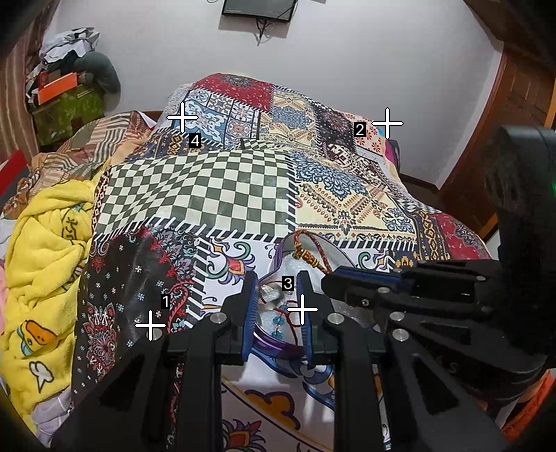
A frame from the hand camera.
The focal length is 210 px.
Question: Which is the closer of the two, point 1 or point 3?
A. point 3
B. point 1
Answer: A. point 3

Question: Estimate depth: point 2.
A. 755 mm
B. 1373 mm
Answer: B. 1373 mm

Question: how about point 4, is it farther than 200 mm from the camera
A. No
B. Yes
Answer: B. Yes

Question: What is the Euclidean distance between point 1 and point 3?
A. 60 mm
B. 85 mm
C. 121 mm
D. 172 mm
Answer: C. 121 mm

